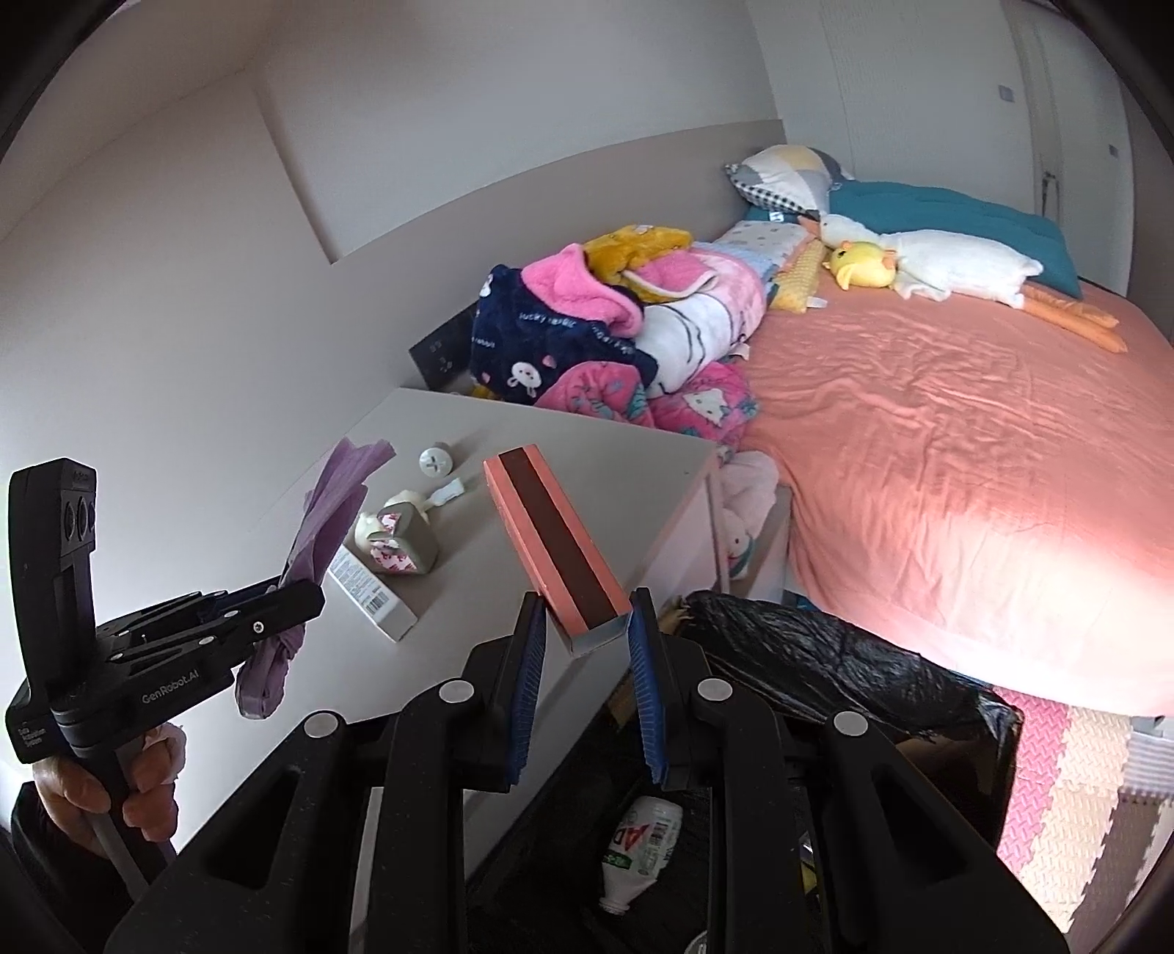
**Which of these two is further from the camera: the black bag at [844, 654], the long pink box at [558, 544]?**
My answer is the black bag.

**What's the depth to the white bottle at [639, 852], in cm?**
35 cm.

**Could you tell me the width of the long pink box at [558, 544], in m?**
About 0.02 m.

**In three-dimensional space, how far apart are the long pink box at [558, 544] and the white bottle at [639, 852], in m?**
It comes to 0.42 m.

